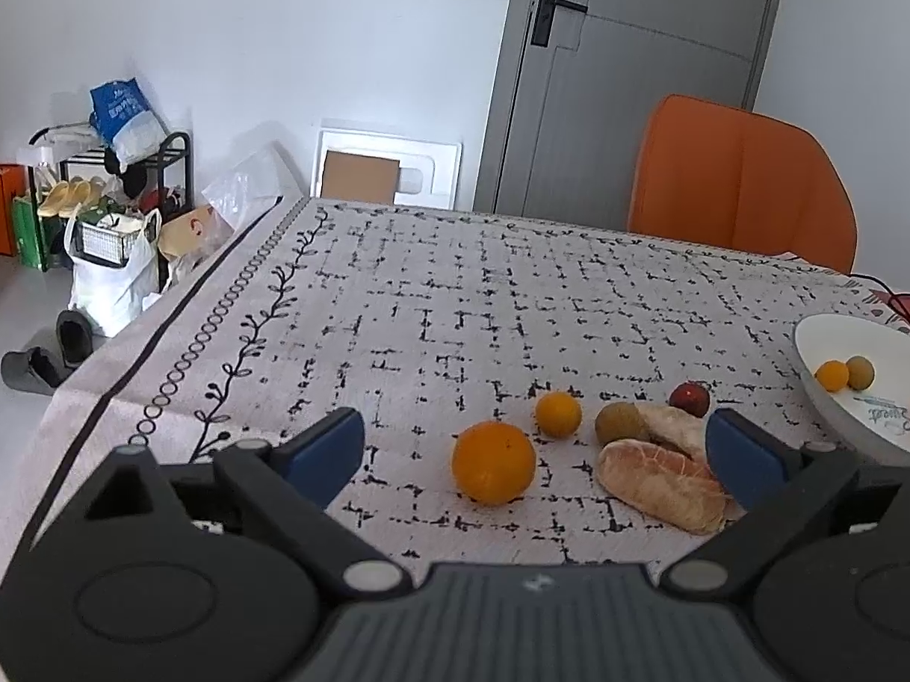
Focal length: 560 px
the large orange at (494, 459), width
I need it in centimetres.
Best guess: 3.8 cm.

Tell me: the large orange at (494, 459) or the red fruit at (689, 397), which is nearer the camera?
The large orange, by the look of it.

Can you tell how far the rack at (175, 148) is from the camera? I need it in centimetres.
Somewhere near 152.9 cm.

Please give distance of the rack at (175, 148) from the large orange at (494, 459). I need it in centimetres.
Roughly 183.3 cm.

